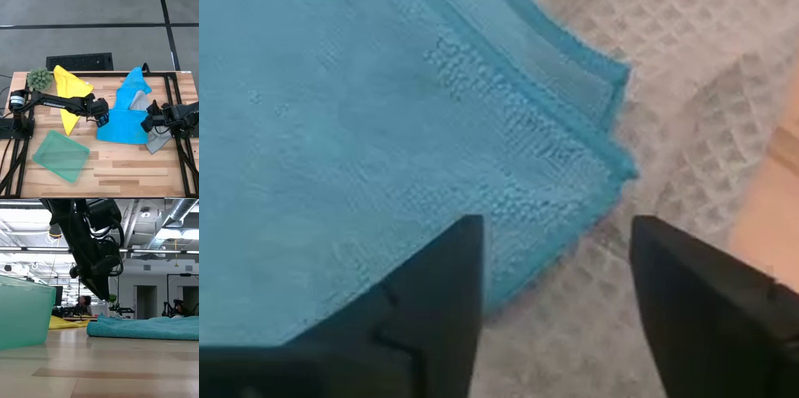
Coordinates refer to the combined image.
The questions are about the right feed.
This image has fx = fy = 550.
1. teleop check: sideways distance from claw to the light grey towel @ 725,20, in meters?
Roughly 0.059 m right for the light grey towel @ 725,20.
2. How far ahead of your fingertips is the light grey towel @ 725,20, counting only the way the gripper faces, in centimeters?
7.8 cm along the approach axis.
